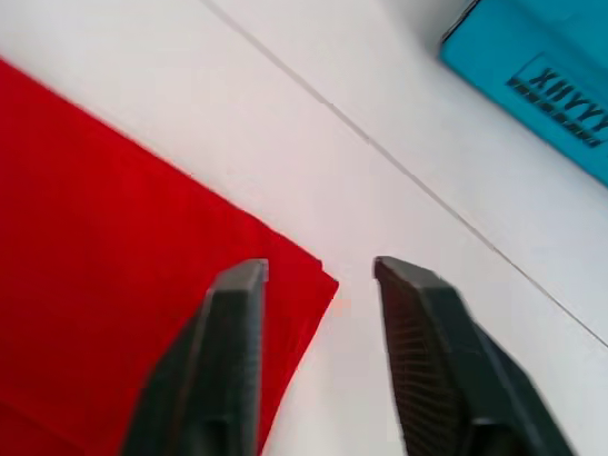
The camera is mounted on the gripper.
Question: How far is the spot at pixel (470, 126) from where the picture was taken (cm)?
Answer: Roughly 22.4 cm from the viewpoint.

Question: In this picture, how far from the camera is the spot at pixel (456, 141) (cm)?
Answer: Looks like 21.8 cm.

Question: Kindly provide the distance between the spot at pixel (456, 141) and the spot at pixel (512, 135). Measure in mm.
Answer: About 37 mm.

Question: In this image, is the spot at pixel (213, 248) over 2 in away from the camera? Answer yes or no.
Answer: yes

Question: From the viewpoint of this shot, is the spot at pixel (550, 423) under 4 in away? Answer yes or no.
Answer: yes

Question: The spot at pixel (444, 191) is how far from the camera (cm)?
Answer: I'd estimate 20.5 cm.

